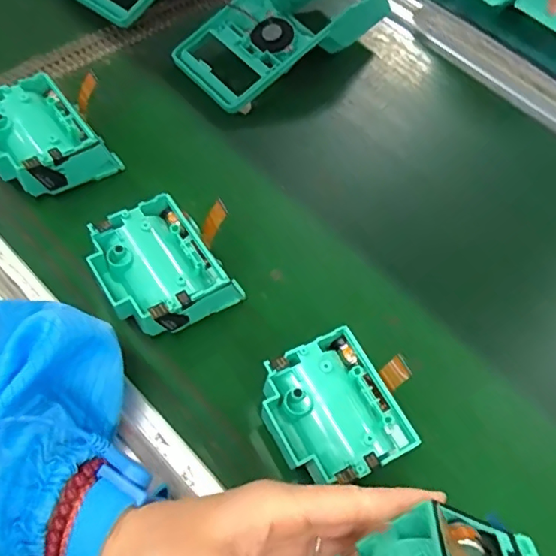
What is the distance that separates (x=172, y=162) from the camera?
411 millimetres

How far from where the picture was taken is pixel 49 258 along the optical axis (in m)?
0.359

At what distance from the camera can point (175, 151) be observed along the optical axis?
417mm

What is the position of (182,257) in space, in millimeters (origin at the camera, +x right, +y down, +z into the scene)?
(-57, -12, 315)

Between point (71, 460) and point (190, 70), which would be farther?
point (190, 70)

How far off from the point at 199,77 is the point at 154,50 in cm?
5.8

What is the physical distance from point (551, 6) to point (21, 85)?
0.446 metres

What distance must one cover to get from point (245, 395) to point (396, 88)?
0.994ft

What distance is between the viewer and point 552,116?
1.546 ft

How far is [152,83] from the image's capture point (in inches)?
17.86

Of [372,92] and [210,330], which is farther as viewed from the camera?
[372,92]

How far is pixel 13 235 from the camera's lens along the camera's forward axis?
35.3cm

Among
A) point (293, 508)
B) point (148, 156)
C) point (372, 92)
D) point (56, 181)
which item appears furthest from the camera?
point (372, 92)

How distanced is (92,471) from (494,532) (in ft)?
0.565

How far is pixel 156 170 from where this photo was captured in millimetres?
404

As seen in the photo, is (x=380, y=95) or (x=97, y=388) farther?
(x=380, y=95)

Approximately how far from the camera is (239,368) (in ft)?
1.084

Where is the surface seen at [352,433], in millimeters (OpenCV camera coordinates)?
(38, 80, 275)

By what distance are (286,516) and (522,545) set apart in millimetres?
94

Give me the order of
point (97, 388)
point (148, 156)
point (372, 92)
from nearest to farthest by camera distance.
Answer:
point (97, 388)
point (148, 156)
point (372, 92)

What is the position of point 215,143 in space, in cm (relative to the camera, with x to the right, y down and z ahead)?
(-5.1, -10.7, 42.9)

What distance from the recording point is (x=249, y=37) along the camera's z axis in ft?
1.503

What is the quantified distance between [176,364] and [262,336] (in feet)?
0.196
